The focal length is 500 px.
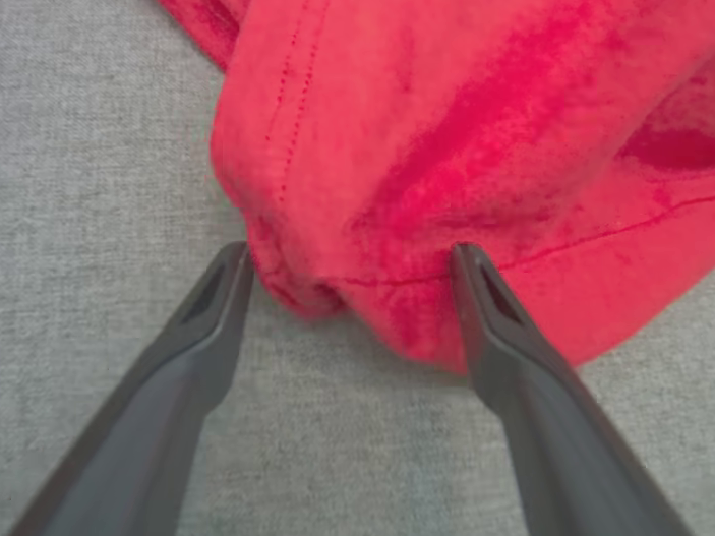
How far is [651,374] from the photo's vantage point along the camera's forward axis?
125mm

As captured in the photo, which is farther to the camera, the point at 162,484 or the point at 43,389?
the point at 43,389

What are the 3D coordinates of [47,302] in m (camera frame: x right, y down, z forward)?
(-0.067, 0.008, 0.105)

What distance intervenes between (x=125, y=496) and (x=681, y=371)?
0.417ft

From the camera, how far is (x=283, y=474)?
105mm

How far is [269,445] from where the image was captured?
106 millimetres

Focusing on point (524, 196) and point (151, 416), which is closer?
point (151, 416)

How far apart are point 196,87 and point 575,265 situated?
0.349 feet

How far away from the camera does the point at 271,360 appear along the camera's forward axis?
11.0 cm

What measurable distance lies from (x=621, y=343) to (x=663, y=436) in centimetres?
2.3

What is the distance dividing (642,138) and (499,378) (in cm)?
8.4

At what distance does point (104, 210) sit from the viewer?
0.113m

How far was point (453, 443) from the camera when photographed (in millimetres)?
113

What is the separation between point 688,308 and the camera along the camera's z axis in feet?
0.433

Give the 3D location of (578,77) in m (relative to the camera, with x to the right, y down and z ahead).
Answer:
(0.049, -0.042, 0.108)

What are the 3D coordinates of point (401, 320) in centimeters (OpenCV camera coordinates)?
(0.9, 1.1, 10.5)

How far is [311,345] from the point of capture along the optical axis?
0.113 meters

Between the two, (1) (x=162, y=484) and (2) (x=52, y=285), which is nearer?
(1) (x=162, y=484)

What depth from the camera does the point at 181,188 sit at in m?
0.117

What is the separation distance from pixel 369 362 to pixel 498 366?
3.7 centimetres

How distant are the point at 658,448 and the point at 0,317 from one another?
15.1 centimetres
